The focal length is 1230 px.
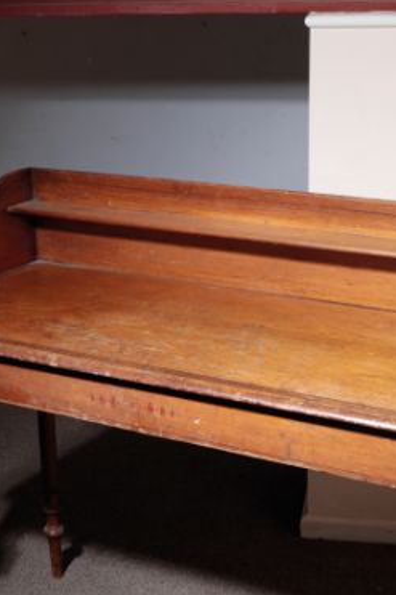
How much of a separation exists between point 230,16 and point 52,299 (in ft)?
7.00

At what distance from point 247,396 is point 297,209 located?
28.3 inches

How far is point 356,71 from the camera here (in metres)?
3.34

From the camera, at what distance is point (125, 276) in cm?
311

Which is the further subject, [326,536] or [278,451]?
[326,536]

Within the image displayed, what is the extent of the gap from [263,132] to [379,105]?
1.45 meters

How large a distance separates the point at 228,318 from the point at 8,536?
4.43ft

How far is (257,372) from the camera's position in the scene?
238 centimetres

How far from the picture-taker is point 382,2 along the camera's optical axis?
3335 millimetres

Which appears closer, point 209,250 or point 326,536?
point 209,250

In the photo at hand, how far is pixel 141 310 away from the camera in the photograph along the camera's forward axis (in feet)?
9.27

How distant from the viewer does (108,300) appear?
2915 mm

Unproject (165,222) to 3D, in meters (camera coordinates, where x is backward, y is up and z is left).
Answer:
(-2.97, 0.18, 0.08)

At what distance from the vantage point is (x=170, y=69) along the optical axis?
480cm

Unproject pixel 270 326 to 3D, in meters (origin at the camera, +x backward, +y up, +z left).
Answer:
(-2.68, -0.06, -0.16)

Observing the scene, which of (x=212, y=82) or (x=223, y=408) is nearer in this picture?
(x=223, y=408)

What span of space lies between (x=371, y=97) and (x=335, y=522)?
4.13ft

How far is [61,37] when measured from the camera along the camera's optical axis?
16.0ft

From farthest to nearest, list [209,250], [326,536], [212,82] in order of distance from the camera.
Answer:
[212,82] → [326,536] → [209,250]

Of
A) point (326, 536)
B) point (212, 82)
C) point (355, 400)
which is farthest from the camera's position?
point (212, 82)

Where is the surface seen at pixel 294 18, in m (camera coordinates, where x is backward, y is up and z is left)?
(-4.76, 1.07, -0.37)

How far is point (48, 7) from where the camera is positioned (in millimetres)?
3593

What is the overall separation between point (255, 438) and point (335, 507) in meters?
1.44
